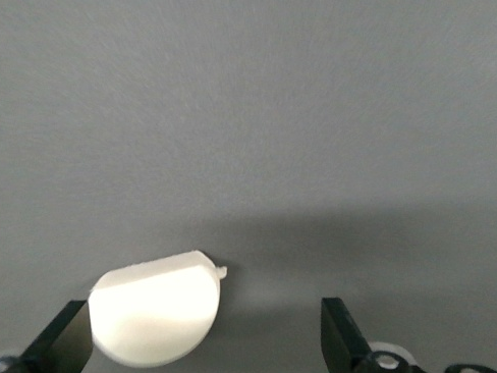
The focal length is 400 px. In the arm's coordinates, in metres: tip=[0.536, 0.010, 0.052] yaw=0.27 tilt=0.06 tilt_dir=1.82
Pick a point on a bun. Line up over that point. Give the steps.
Bun: at (156, 309)
Where the gripper would land: (211, 301)
Error right in the picture ≈ -0.025 m
Error up in the picture ≈ 0.000 m
Picture right, in the arm's axes = (cos(yaw), sin(yaw)) = (cos(0.27), sin(0.27)) = (0.964, 0.267)
Picture up, in the arm's axes = (-sin(yaw), cos(yaw)) = (-0.267, 0.964)
Move = error right · picture right + error up · picture up = -0.025 · (0.964, 0.267) + 0.000 · (-0.267, 0.964) = (-0.024, -0.007) m
New position = tip + move = (0.536, 0.010) + (-0.024, -0.007) = (0.512, 0.003) m
Length of the move = √((-0.024)² + (-0.007)²) = 0.025 m
Lined up to begin with (within 0.02 m)? 0.025 ≥ 0.02, so no
